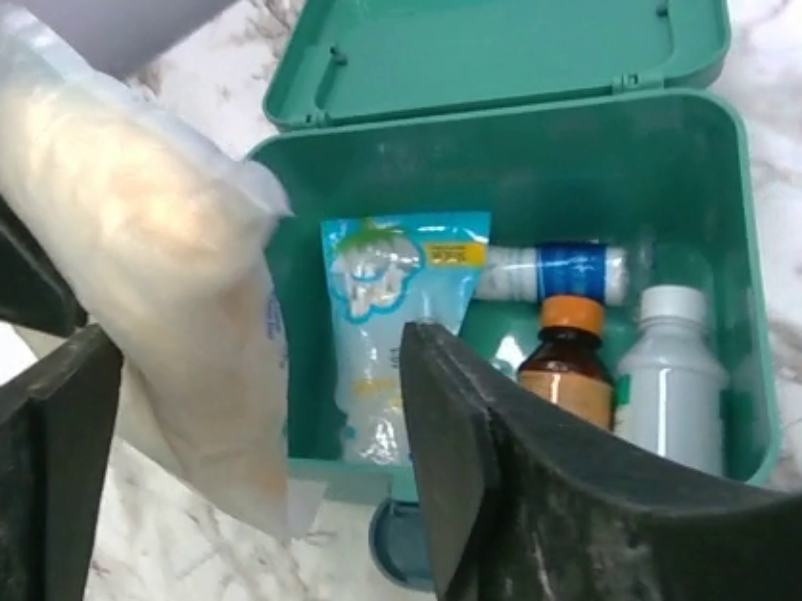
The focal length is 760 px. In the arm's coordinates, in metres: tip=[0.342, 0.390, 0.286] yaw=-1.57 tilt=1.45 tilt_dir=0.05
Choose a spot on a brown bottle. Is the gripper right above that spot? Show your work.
Brown bottle: pixel (566, 373)
Where the gripper would land: (260, 334)
Gap right in the picture ≈ 0.048 m
Gap up in the picture ≈ 0.064 m (measured in the arm's xy plane; from this camera angle, the point appears below the landing spot)
Picture right, in the arm's axes = (cos(yaw), sin(yaw)) = (cos(-1.57), sin(-1.57)) = (0.001, -1.000)
Picture up, in the arm's axes = (-sin(yaw), cos(yaw)) = (1.000, 0.001)
Move = gap right × picture right + gap up × picture up = 0.048 × (0.001, -1.000) + 0.064 × (1.000, 0.001) = (0.064, -0.048) m
Goal = tip + move = (0.342, 0.390) + (0.064, -0.048) = (0.406, 0.342) m
Distance to move = √(0.064² + (-0.048)²) = 0.080 m
Lined up (within 0.02 m)? 0.080 ≥ 0.02, so no
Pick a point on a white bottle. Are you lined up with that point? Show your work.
White bottle: pixel (668, 381)
Where the gripper would land: (260, 334)
Gap right in the picture ≈ 0.088 m
Gap up in the picture ≈ 0.054 m (measured in the arm's xy plane; from this camera angle, the point appears below the landing spot)
Picture right, in the arm's axes = (cos(yaw), sin(yaw)) = (cos(-1.57), sin(-1.57)) = (0.001, -1.000)
Picture up, in the arm's axes = (-sin(yaw), cos(yaw)) = (1.000, 0.001)
Move = gap right × picture right + gap up × picture up = 0.088 × (0.001, -1.000) + 0.054 × (1.000, 0.001) = (0.054, -0.088) m
Goal = tip + move = (0.342, 0.390) + (0.054, -0.088) = (0.396, 0.302) m
Distance to move = √(0.054² + (-0.088)²) = 0.103 m
Lined up (within 0.02 m)? 0.103 ≥ 0.02, so no
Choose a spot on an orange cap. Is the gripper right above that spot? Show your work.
Orange cap: pixel (563, 310)
Where the gripper would land: (260, 334)
Gap right in the picture ≈ 0.053 m
Gap up in the picture ≈ 0.098 m
Picture right, in the arm's axes = (cos(yaw), sin(yaw)) = (cos(-1.57), sin(-1.57)) = (0.001, -1.000)
Picture up, in the arm's axes = (-sin(yaw), cos(yaw)) = (1.000, 0.001)
Move = gap right × picture right + gap up × picture up = 0.053 × (0.001, -1.000) + 0.098 × (1.000, 0.001) = (0.098, -0.053) m
Goal = tip + move = (0.342, 0.390) + (0.098, -0.053) = (0.440, 0.337) m
Distance to move = √(0.098² + (-0.053)²) = 0.111 m
Lined up (within 0.02 m)? 0.111 ≥ 0.02, so no
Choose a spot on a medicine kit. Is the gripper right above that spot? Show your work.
Medicine kit: pixel (515, 70)
Where the gripper would land: (260, 334)
Gap right in the picture ≈ 0.057 m
Gap up in the picture ≈ 0.204 m
Picture right, in the arm's axes = (cos(yaw), sin(yaw)) = (cos(-1.57), sin(-1.57)) = (0.001, -1.000)
Picture up, in the arm's axes = (-sin(yaw), cos(yaw)) = (1.000, 0.001)
Move = gap right × picture right + gap up × picture up = 0.057 × (0.001, -1.000) + 0.204 × (1.000, 0.001) = (0.204, -0.057) m
Goal = tip + move = (0.342, 0.390) + (0.204, -0.057) = (0.546, 0.333) m
Distance to move = √(0.204² + (-0.057)²) = 0.212 m
Lined up (within 0.02 m)? 0.212 ≥ 0.02, so no
